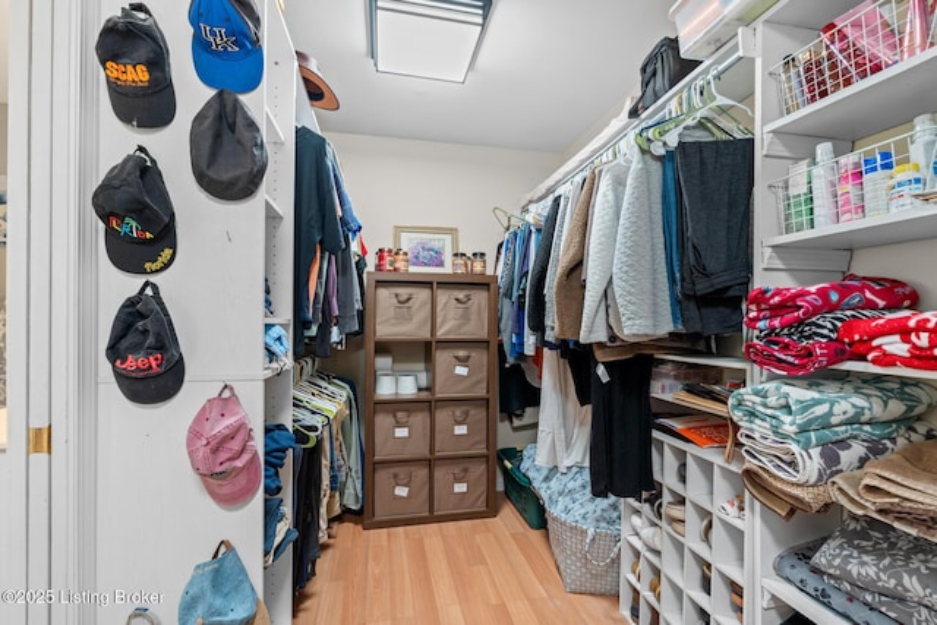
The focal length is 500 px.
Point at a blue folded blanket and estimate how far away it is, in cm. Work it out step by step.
Position in the image: (571, 495)
Opposite edges: (521, 460), (620, 527)
Apparent size = √((620 - 521)² + (527 - 460)²) = 120 px
Actual size ≈ 45.7 cm
Depth = focal length · actual size / apparent size = 500 · 45.7 / 120 = 190.4 cm
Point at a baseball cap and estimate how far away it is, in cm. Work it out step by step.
Position in the image: (136, 215)
Opposite edges: (128, 155), (145, 272)
Apparent size = √((145 - 128)² + (272 - 155)²) = 118 px
Actual size ≈ 25.2 cm
Depth = focal length · actual size / apparent size = 500 · 25.2 / 118 = 106.8 cm
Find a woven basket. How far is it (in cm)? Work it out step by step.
Position in the image: (584, 556)
Opposite edges: (546, 511), (617, 593)
Apparent size = √((617 - 546)² + (593 - 511)²) = 108 px
Actual size ≈ 38.5 cm
Depth = focal length · actual size / apparent size = 500 · 38.5 / 108 = 178.2 cm
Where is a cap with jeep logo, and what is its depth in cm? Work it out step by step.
Position in the image: (145, 349)
Opposite edges: (144, 283), (151, 403)
Apparent size = √((151 - 144)² + (403 - 283)²) = 120 px
Actual size ≈ 25.6 cm
Depth = focal length · actual size / apparent size = 500 · 25.6 / 120 = 106.7 cm
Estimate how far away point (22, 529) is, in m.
1.03
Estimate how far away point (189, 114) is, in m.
1.11
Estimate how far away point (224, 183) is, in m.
1.11
